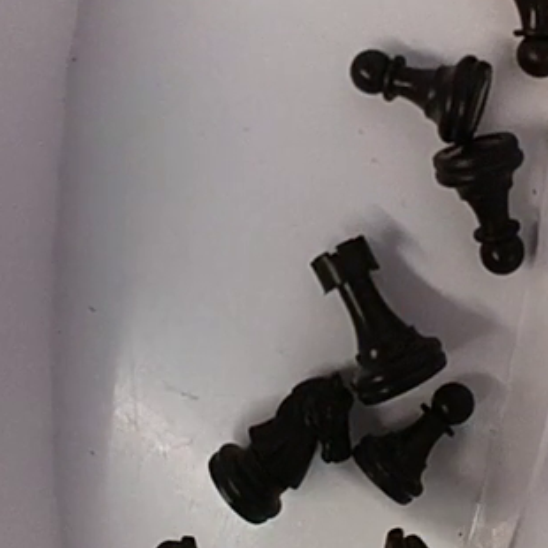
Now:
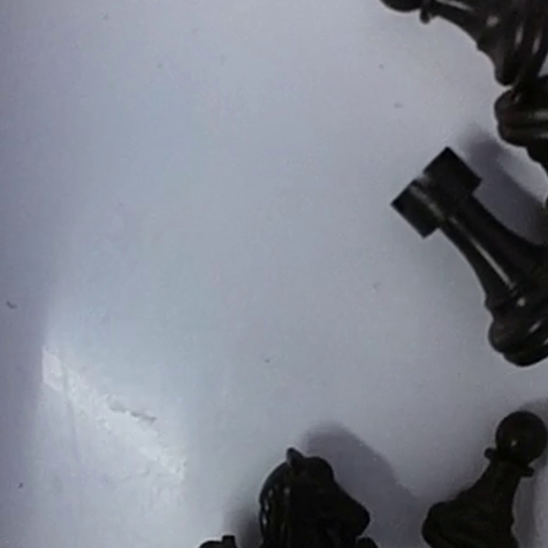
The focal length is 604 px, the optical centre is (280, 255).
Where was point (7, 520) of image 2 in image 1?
[79, 484]
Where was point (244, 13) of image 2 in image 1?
[262, 96]
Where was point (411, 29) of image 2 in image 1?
[380, 105]
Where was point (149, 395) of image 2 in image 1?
[194, 378]
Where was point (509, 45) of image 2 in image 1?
[443, 111]
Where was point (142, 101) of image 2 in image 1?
[190, 161]
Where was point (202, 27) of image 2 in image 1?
[232, 107]
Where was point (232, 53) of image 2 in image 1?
[253, 126]
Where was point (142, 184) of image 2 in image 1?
[191, 221]
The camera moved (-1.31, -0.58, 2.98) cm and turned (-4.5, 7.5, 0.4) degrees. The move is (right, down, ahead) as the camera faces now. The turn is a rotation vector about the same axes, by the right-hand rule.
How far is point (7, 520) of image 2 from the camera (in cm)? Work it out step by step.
Match in image 1: (79, 484)
Lens distortion: too large to triangulate
Depth ≈ 10.1 cm
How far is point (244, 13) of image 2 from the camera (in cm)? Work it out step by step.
Match in image 1: (262, 96)
Lens distortion: too large to triangulate
Depth ≈ 7.8 cm
